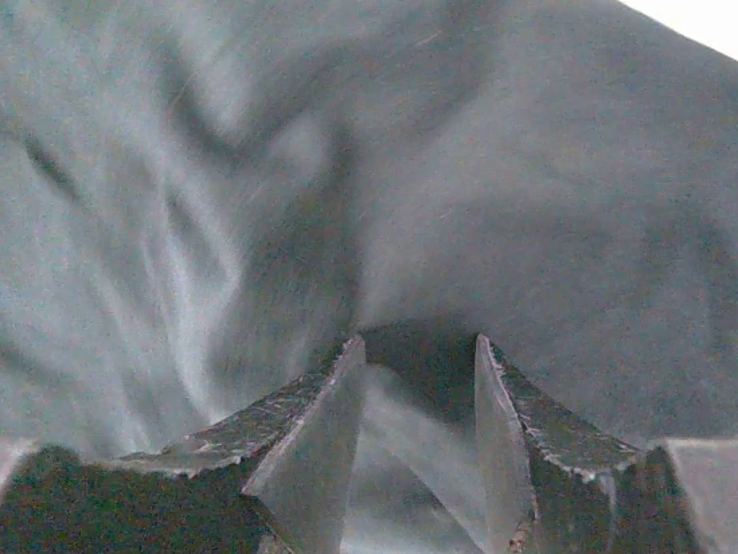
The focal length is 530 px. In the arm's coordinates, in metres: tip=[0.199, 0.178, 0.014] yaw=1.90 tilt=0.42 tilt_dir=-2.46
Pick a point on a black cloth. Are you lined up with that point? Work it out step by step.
Black cloth: at (260, 164)
Spot straight below the gripper: (418, 351)
Error right in the picture ≈ -0.042 m
Error up in the picture ≈ 0.050 m
Picture right, in the arm's axes = (cos(yaw), sin(yaw)) = (cos(1.90), sin(1.90)) = (-0.323, 0.946)
Picture up, in the arm's axes = (-sin(yaw), cos(yaw)) = (-0.946, -0.323)
Move = error right × picture right + error up × picture up = -0.042 × (-0.323, 0.946) + 0.050 × (-0.946, -0.323) = (-0.034, -0.056) m
Goal = tip + move = (0.199, 0.178) + (-0.034, -0.056) = (0.165, 0.122) m
Length of the move = √((-0.034)² + (-0.056)²) = 0.066 m
Lined up (within 0.02 m)? 0.066 ≥ 0.02, so no
